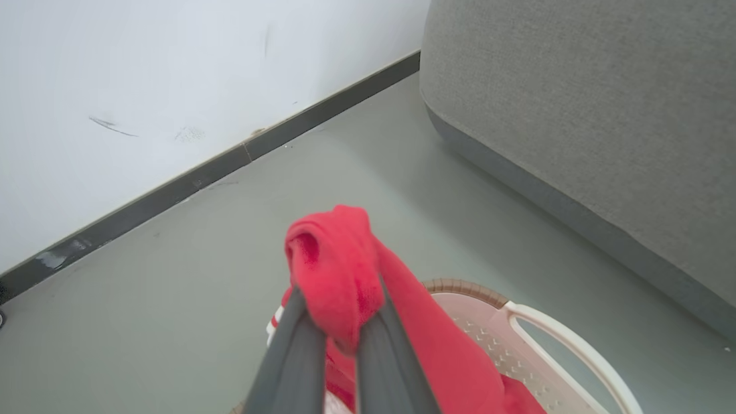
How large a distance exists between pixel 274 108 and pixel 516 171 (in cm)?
43.1

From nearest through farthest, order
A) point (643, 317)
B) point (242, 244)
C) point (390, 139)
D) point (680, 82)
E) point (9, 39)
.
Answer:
1. point (680, 82)
2. point (9, 39)
3. point (643, 317)
4. point (242, 244)
5. point (390, 139)

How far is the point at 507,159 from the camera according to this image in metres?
0.429

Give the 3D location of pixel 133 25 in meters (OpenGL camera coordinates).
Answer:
(-0.307, 0.238, -0.390)

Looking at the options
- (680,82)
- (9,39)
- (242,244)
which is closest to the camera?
(680,82)

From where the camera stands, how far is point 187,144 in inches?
21.24

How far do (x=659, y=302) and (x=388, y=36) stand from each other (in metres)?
0.627

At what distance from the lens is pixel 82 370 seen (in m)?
0.421

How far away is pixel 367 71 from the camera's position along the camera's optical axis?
27.36 inches

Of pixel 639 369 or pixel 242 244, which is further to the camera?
pixel 242 244

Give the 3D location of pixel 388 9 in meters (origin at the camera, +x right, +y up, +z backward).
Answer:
(0.040, 0.389, -0.629)

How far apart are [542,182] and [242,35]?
478 mm

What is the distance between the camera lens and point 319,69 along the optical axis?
0.615 meters

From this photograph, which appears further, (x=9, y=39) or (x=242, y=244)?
(x=242, y=244)

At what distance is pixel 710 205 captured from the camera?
0.274 m

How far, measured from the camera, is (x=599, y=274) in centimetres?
45.7

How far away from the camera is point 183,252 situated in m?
0.524

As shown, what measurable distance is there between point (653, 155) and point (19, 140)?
717 mm

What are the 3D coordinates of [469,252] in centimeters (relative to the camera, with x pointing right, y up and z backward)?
(14.7, -6.7, -49.0)

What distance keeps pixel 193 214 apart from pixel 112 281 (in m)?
0.162

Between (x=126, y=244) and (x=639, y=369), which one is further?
(x=126, y=244)

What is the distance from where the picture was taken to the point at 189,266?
50.8cm

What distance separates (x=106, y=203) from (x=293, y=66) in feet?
1.309
